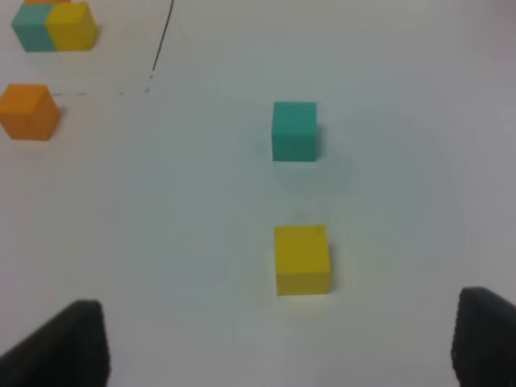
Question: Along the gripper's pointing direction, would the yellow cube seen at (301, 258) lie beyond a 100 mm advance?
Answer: yes

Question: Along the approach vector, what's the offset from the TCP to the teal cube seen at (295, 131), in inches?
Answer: Looks like 12.7 in.

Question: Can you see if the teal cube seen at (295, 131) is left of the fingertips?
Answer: no

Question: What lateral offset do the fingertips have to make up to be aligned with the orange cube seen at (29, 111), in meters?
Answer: 0.214 m to the left, more or less.

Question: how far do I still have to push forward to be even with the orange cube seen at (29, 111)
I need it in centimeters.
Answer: 35.4 cm or so.

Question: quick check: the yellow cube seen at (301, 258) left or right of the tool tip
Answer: Right!

